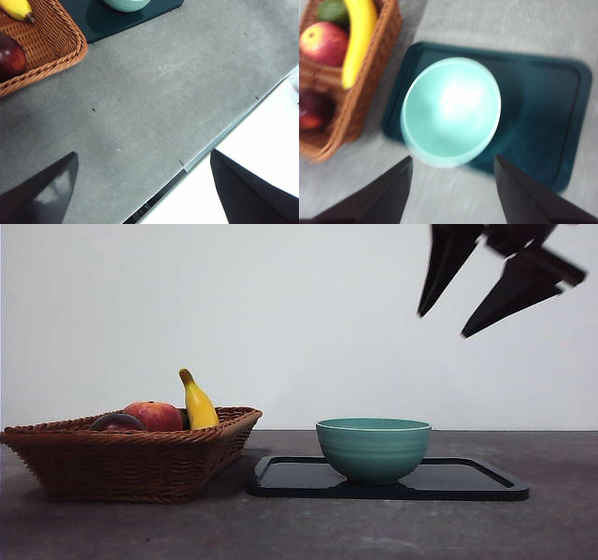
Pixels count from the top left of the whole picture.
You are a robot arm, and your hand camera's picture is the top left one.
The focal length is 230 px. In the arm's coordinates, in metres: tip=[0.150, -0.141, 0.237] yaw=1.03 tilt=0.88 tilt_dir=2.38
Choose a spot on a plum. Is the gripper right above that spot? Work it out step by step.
Plum: at (0, 55)
Where the gripper would land: (105, 199)
Gap right in the image ≈ -0.144 m
Gap up in the image ≈ 0.149 m
Image right, in the arm's axes = (cos(yaw), sin(yaw)) = (cos(1.03), sin(1.03)) = (0.515, 0.857)
Image up, in the arm's axes = (-sin(yaw), cos(yaw)) = (-0.857, 0.515)
Move = gap right × image right + gap up × image up = -0.144 × (0.515, 0.857) + 0.149 × (-0.857, 0.515) = (-0.202, -0.047) m
New position = tip + move = (0.150, -0.141) + (-0.202, -0.047) = (-0.052, -0.188) m
Length of the move = √((-0.202)² + (-0.047)²) = 0.207 m
Lined up (within 0.02 m)? 0.207 ≥ 0.02, so no
